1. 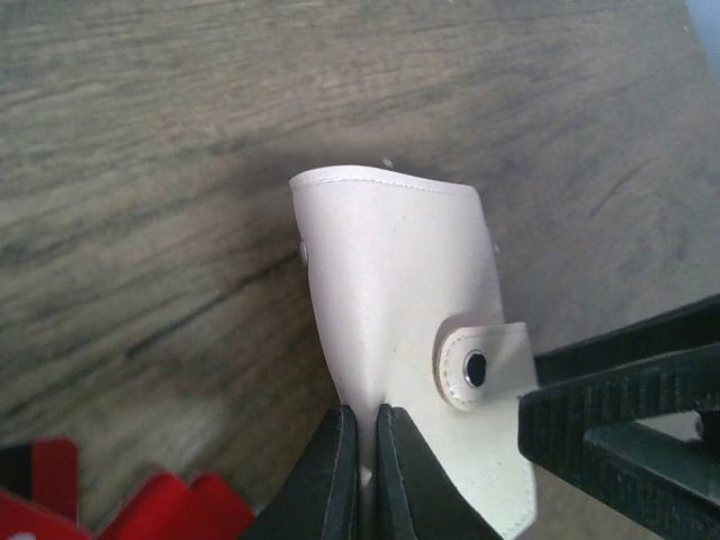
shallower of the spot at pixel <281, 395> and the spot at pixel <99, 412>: The spot at pixel <99, 412>.
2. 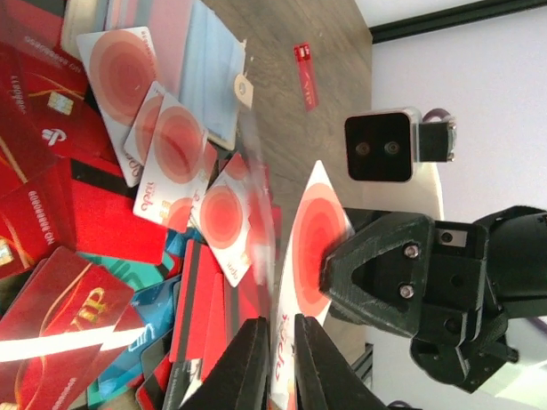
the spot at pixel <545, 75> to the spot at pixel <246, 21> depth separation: 33.0 cm.
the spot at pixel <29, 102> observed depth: 16.6 cm.
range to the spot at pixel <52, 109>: 17.5 cm.
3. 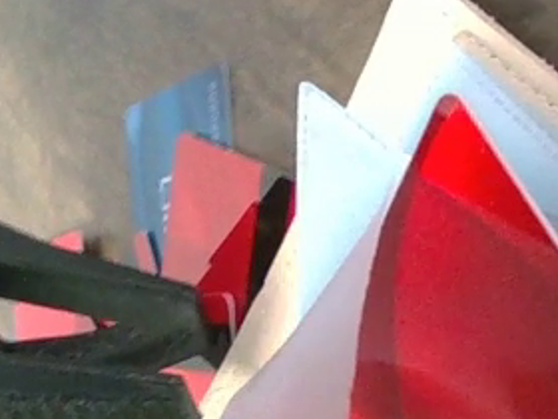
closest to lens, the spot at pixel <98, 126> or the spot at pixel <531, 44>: The spot at pixel <531, 44>.
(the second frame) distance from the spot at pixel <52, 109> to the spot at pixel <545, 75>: 84.9 cm.
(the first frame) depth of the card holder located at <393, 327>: 9.9 cm.
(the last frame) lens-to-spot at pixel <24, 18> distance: 29.3 cm.
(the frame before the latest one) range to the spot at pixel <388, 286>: 18.2 cm.
